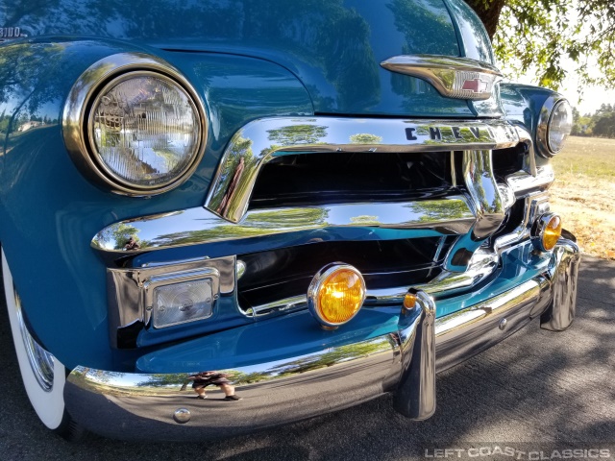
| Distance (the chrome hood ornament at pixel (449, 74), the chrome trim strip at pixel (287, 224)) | 54cm |
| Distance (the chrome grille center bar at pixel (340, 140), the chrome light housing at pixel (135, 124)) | 41cm |
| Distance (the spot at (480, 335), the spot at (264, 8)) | 84cm |
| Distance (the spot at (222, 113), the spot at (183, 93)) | 10cm |
